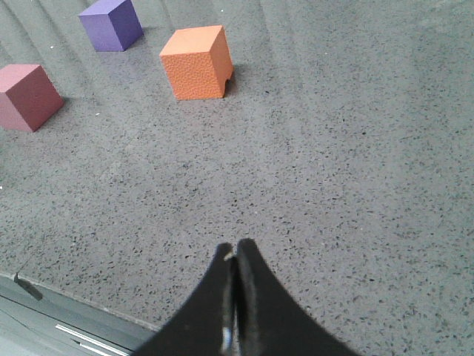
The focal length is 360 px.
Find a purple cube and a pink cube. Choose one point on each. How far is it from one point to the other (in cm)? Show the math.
Purple cube: pixel (111, 22), depth ≈ 54.7 cm
Pink cube: pixel (30, 99), depth ≈ 44.6 cm
Offset in the image plane ≈ 14.8 cm
Depth offset = 54.7 - 44.6 = 10.1 cm
Distance = √(offset in the image plane² + depth offset²) = √(14.8² + 10.1²) = 17.9 cm
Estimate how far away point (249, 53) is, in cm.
49.0
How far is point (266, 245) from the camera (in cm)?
27.1
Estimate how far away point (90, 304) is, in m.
0.268
